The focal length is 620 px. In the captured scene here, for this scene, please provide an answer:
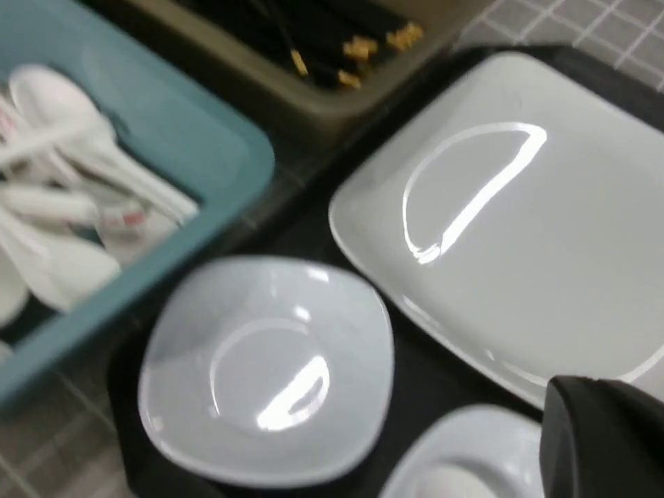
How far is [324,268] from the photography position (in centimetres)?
35.7

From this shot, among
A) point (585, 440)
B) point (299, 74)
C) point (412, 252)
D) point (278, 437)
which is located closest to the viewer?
point (585, 440)

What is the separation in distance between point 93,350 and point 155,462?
3.34 inches

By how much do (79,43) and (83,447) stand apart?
9.13 inches

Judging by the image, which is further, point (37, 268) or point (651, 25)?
point (651, 25)

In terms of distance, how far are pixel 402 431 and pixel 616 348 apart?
0.457 ft

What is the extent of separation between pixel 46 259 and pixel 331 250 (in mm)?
160

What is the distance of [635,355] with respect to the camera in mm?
360

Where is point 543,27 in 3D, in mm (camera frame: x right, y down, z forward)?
(183, -192, 538)

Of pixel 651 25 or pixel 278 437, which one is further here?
pixel 651 25

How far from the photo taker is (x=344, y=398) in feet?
1.085

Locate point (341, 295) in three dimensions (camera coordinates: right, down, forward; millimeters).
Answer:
(5, 27, 354)

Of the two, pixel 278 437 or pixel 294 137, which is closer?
pixel 278 437

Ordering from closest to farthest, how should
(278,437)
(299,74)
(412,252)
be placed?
(278,437), (412,252), (299,74)

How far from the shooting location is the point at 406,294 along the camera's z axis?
0.369 m

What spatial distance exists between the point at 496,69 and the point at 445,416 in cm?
26.5

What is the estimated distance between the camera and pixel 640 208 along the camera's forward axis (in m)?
0.419

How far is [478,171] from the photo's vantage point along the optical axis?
1.407 feet

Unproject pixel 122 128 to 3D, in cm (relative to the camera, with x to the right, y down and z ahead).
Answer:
(-13.2, -7.6, 40.3)

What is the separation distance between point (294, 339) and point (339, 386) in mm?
38

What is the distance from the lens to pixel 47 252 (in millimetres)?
339

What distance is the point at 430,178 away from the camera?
1.389 ft

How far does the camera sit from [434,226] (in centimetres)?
40.3
